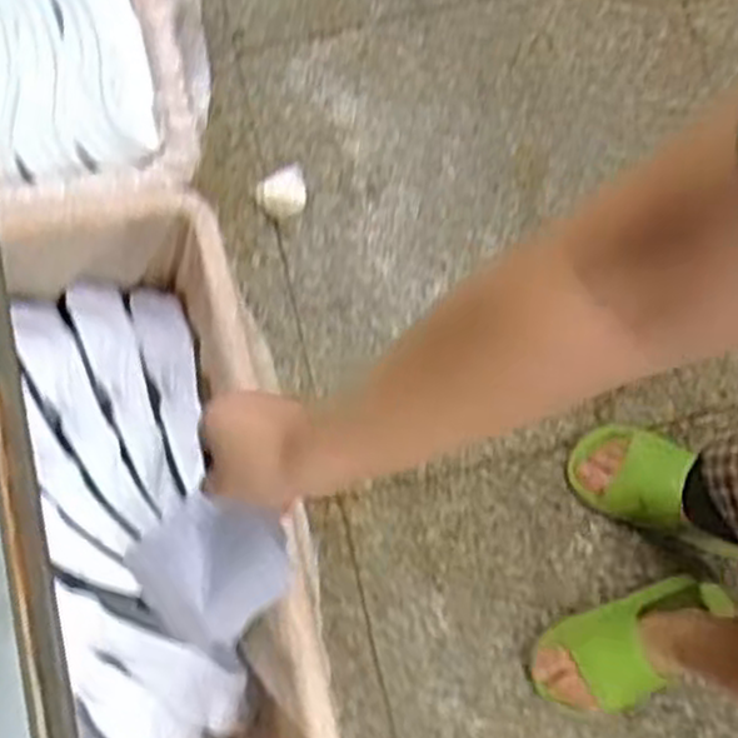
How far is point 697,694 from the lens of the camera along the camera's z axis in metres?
1.161

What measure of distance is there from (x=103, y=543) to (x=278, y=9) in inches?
32.55

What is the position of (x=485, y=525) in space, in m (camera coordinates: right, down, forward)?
(0.138, 0.185, 1.182)

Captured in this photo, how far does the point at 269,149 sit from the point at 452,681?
696mm

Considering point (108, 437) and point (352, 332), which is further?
point (352, 332)

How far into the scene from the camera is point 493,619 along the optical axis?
3.861 feet

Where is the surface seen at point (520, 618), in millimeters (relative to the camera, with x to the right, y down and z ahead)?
(177, 291, 1180)

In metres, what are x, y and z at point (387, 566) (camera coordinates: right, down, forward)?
(0.020, 0.232, 1.174)

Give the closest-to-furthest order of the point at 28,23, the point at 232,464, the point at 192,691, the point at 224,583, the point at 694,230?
1. the point at 694,230
2. the point at 232,464
3. the point at 224,583
4. the point at 28,23
5. the point at 192,691

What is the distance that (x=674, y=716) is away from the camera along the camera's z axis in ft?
3.825

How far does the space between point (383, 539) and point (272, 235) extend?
40.4 cm

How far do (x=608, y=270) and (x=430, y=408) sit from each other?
0.112 meters

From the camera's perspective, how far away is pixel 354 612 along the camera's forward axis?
116.8 cm

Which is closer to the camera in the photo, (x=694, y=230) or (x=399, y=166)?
(x=694, y=230)

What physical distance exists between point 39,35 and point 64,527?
0.375 meters

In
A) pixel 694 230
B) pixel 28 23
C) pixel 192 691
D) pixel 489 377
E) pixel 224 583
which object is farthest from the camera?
pixel 192 691

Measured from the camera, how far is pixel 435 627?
1168 mm

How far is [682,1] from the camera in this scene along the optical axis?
132.4 centimetres

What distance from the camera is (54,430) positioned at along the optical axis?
30.09 inches

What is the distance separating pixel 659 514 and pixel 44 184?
0.792 metres

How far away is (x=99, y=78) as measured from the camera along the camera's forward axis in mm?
735

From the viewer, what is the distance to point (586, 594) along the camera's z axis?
118.8cm

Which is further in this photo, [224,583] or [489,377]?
[224,583]
